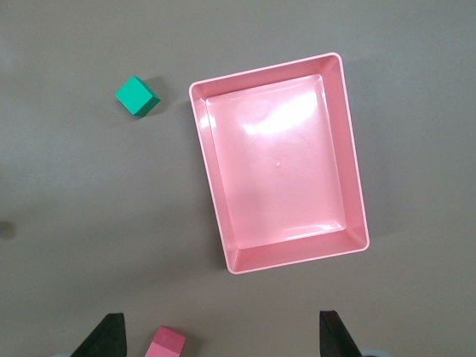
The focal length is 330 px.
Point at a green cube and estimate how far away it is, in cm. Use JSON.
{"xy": [134, 95], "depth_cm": 56.5}
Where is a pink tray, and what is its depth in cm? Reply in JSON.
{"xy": [275, 130], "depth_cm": 61.5}
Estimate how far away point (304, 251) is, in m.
0.592
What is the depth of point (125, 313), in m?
0.688
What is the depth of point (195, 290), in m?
0.675
